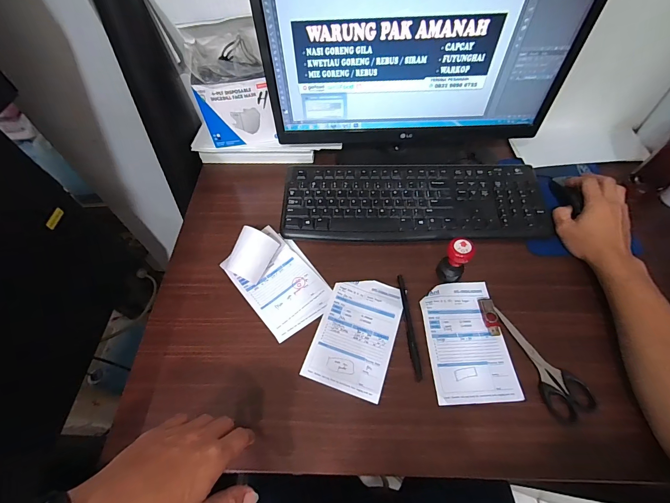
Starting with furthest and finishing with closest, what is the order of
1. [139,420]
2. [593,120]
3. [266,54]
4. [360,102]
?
[593,120], [360,102], [266,54], [139,420]

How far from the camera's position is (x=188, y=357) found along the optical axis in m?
0.436

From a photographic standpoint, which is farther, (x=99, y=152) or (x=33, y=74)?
(x=99, y=152)

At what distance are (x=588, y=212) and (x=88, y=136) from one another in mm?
947

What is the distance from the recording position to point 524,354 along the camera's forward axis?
422 mm

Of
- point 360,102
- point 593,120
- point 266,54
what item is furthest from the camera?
point 593,120

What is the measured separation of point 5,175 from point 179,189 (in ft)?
0.842

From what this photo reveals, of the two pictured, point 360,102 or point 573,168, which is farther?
point 573,168

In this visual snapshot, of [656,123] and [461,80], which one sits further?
[656,123]

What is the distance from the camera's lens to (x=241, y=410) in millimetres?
396

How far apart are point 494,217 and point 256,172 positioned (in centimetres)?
45.0

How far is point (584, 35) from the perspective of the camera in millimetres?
414

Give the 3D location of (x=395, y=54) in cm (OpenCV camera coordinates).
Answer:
(8.5, -27.3, 44.1)

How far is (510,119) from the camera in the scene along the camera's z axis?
51.6 centimetres

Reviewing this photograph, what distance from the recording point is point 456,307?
0.459 m

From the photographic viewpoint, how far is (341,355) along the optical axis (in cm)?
43.0

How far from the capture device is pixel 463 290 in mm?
473

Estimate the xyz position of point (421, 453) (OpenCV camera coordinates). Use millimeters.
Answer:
(100, 234, 367)

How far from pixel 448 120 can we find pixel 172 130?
1.611ft

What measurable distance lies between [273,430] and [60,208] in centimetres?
54.6

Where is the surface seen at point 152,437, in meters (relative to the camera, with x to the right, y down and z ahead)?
(-0.156, 0.159, 0.272)

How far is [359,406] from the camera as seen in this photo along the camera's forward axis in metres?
0.396

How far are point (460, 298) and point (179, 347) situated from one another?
1.335ft
